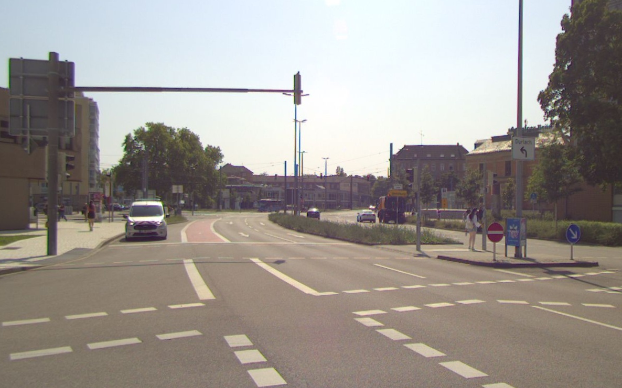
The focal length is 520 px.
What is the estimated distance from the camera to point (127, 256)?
14753mm

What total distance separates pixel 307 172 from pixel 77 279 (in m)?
63.5

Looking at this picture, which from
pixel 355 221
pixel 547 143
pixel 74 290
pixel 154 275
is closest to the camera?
pixel 74 290

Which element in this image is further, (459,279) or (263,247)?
(263,247)

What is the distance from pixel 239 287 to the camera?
911cm

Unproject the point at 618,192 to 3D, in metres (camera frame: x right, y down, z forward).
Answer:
(29.35, -0.13, 47.47)

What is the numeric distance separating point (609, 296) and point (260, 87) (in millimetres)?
13314

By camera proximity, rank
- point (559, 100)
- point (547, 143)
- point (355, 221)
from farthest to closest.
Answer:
point (559, 100), point (547, 143), point (355, 221)

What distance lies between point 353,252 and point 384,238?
21.8 ft

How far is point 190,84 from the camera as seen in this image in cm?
1806

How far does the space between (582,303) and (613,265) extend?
25.2 ft

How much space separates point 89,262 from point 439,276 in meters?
8.74

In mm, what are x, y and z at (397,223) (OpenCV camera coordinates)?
(4136, 1344, 24295)

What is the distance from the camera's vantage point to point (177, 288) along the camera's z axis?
30.2ft

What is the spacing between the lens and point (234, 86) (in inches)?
728

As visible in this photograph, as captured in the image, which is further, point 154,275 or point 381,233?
point 381,233

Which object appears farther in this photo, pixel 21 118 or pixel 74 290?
pixel 21 118

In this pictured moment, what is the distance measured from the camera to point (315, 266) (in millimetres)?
12579

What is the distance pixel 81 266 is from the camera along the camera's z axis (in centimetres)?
1237

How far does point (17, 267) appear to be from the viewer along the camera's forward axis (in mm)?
12556

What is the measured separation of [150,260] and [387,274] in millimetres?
6025

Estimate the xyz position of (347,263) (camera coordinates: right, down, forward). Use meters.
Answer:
(0.99, 1.75, 13.53)

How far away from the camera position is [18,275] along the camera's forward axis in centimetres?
1111
